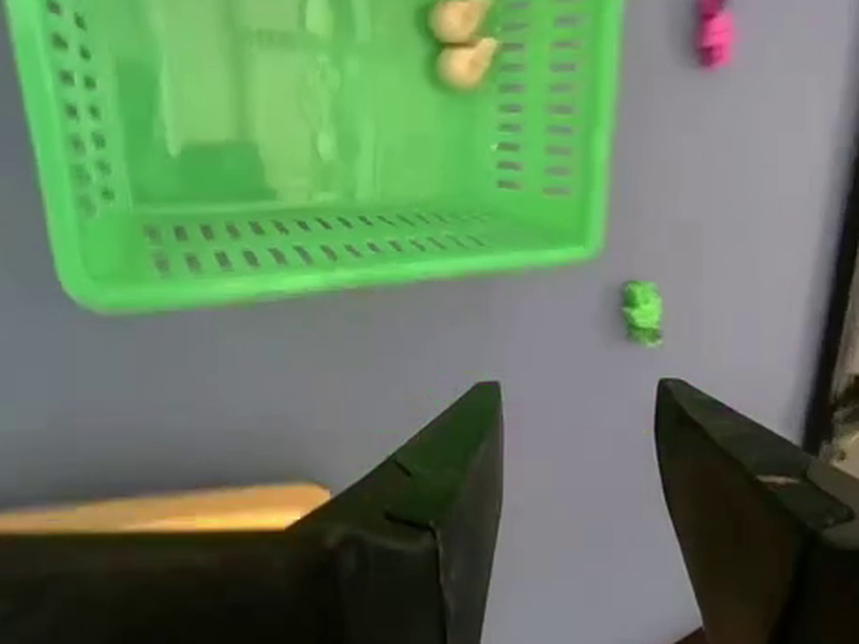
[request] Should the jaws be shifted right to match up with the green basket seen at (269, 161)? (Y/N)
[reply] N
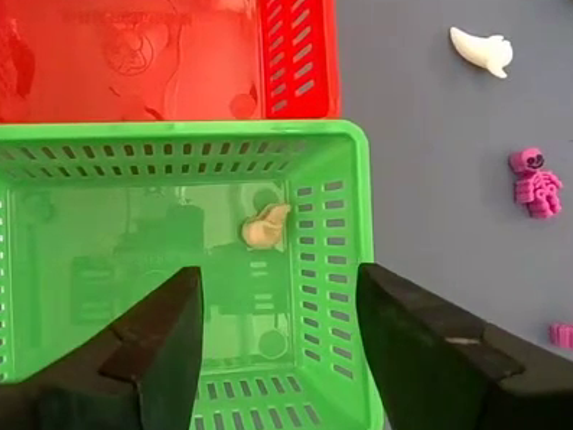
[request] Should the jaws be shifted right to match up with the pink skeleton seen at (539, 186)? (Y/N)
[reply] Y
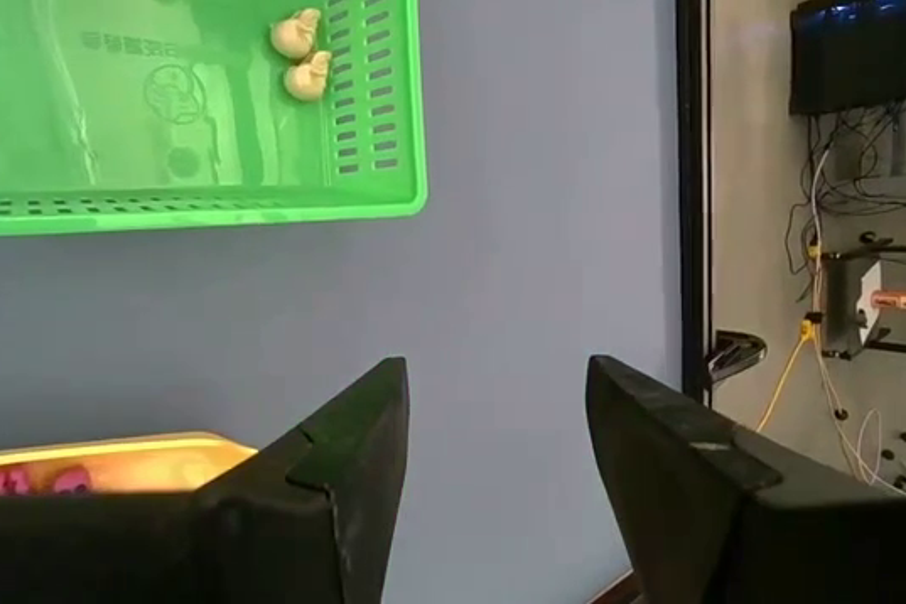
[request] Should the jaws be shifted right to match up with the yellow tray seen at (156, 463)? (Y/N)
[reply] N
